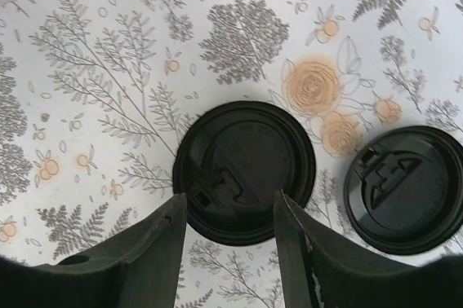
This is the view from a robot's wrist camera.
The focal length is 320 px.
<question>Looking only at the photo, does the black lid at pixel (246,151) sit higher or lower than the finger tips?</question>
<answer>The black lid at pixel (246,151) is higher in the photo.</answer>
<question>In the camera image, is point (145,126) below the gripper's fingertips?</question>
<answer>No.</answer>
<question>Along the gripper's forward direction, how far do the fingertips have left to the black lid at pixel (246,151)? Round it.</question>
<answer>6 cm in the pointing direction.</answer>
